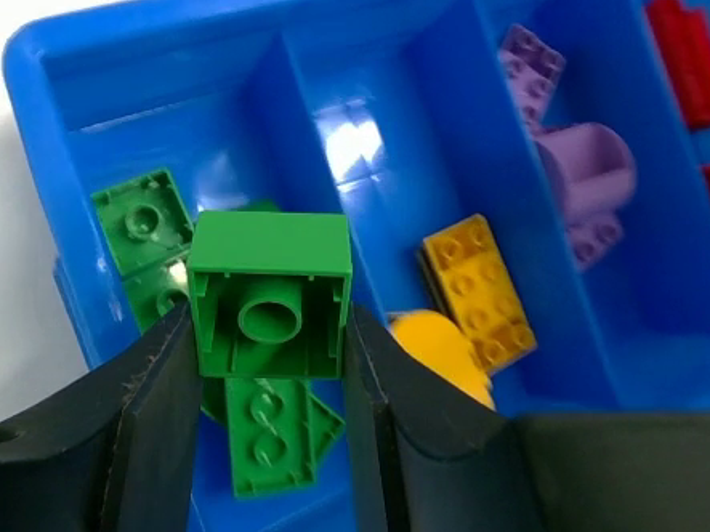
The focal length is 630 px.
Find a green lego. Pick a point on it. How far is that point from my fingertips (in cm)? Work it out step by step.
Where the fingertips would meet: at (272, 316), depth: about 14.9 cm
Green lego: at (268, 273), depth: about 12.1 cm
Forward = object depth - fingertip depth = 12.1 - 14.9 = -2.8 cm
Right of the fingertips: about 0.0 cm
Down from the fingertips: about -1.2 cm
Distance = sqrt(forward^2 + right^2 + down^2) = sqrt((-2.8)^2 + 0.0^2 + (-1.2)^2) = 3.0 cm
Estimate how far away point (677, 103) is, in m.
0.30
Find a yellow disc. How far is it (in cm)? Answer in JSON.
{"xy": [425, 332], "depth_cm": 24.7}
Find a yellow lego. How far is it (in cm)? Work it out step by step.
Position in the image: (463, 265)
Opposite edges: (448, 227), (504, 364)
Size in the image = sqrt((504 - 448)^2 + (364 - 227)^2) = 148 px
Real size: about 6.3 cm
Distance from the camera = focal length * real size / size in the image = 630 * 6.3 / 148 = 26.8 cm
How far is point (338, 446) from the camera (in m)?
0.26
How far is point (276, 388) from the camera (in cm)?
23.7
